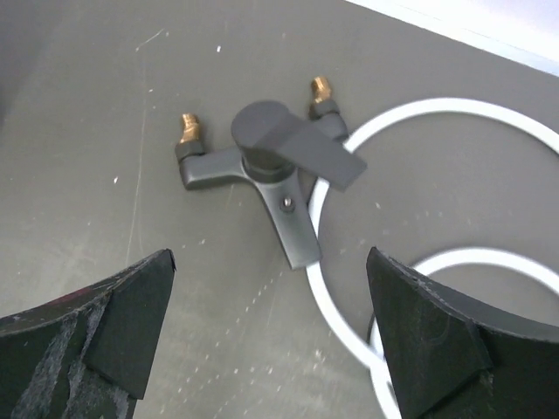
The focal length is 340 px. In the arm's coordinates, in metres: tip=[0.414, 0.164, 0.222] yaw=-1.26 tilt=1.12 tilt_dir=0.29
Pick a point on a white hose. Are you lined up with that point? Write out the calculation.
White hose: pixel (443, 105)
Where the gripper would land if it went straight down: (264, 280)
Gap right in the picture ≈ 0.197 m
Gap up in the picture ≈ 0.192 m
Picture right, in the arm's axes = (cos(yaw), sin(yaw)) = (cos(-1.26), sin(-1.26)) = (0.306, -0.952)
Picture up, in the arm's axes = (-sin(yaw), cos(yaw)) = (0.952, 0.306)
Move = gap right * picture right + gap up * picture up = 0.197 * (0.306, -0.952) + 0.192 * (0.952, 0.306) = (0.243, -0.129) m
New position = tip + move = (0.414, 0.164) + (0.243, -0.129) = (0.657, 0.035) m
Length of the move = sqrt(0.243^2 + (-0.129)^2) = 0.275 m
Lined up (within 0.02 m)? 0.275 >= 0.02, so no
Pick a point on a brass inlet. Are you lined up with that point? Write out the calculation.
Brass inlet: pixel (320, 87)
Where the gripper would land if it went straight down: (264, 280)
Gap right in the picture ≈ 0.057 m
Gap up in the picture ≈ 0.201 m
Picture right, in the arm's axes = (cos(yaw), sin(yaw)) = (cos(-1.26), sin(-1.26)) = (0.306, -0.952)
Picture up, in the arm's axes = (-sin(yaw), cos(yaw)) = (0.952, 0.306)
Move = gap right * picture right + gap up * picture up = 0.057 * (0.306, -0.952) + 0.201 * (0.952, 0.306) = (0.209, 0.007) m
New position = tip + move = (0.414, 0.164) + (0.209, 0.007) = (0.623, 0.171) m
Length of the move = sqrt(0.209^2 + 0.007^2) = 0.209 m
Lined up (within 0.02 m)? 0.209 >= 0.02, so no
